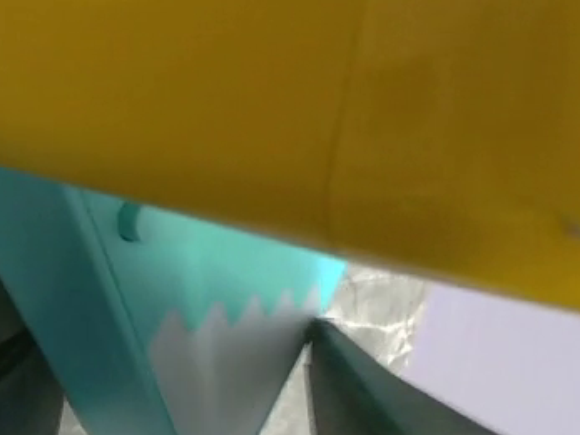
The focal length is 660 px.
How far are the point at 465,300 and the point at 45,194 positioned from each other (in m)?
0.337

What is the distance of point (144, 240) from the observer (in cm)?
9.1

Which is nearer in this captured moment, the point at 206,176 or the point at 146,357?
the point at 206,176

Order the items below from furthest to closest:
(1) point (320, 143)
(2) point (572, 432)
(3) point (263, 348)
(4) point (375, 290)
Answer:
(2) point (572, 432) > (4) point (375, 290) > (3) point (263, 348) > (1) point (320, 143)

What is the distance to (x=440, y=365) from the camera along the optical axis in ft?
1.372

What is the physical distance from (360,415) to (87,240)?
0.045 metres

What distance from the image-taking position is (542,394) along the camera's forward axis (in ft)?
1.254

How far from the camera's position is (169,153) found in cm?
4.9

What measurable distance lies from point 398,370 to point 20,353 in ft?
1.125

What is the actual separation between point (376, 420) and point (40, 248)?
53 mm

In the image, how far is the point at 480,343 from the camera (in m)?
0.394

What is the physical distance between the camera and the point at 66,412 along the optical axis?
0.162 metres

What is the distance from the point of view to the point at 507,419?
0.404 m

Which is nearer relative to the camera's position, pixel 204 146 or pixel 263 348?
pixel 204 146

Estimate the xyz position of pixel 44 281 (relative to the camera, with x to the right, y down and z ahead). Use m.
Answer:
(-0.038, 0.010, 0.098)

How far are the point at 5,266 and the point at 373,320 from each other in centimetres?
25.4

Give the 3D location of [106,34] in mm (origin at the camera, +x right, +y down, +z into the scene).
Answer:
(-14, -14, 49)

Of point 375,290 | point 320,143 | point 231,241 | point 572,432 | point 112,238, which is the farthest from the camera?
point 572,432

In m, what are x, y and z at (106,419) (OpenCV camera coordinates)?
(-0.035, 0.039, 0.122)

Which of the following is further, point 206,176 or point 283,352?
point 283,352

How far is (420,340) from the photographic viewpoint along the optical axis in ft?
1.378

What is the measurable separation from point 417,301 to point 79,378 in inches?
11.48

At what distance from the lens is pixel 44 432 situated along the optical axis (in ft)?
0.395
